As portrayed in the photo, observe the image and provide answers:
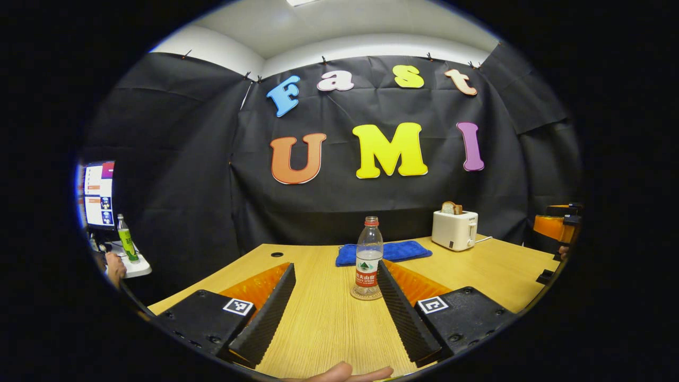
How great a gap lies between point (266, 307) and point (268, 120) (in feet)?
3.46

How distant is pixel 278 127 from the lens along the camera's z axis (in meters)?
0.85

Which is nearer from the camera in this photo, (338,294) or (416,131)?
(338,294)

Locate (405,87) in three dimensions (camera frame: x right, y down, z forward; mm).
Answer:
(388, -703, 743)

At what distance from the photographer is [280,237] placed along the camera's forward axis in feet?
2.64

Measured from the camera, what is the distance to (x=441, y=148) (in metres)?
0.70

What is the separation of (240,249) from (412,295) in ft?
3.08

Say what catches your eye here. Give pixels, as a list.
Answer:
- water bottle (369,255)

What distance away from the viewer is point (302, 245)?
743 millimetres

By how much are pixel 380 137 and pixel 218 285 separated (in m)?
0.90

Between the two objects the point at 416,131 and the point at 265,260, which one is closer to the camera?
the point at 265,260

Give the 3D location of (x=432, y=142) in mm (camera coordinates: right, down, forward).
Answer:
(465, -291, 706)

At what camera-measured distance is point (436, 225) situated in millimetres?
633

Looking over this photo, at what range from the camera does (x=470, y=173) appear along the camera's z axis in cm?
64.9

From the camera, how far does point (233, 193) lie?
2.566 ft

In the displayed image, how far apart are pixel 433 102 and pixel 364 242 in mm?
932

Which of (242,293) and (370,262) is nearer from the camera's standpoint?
(242,293)

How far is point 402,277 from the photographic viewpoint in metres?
0.11
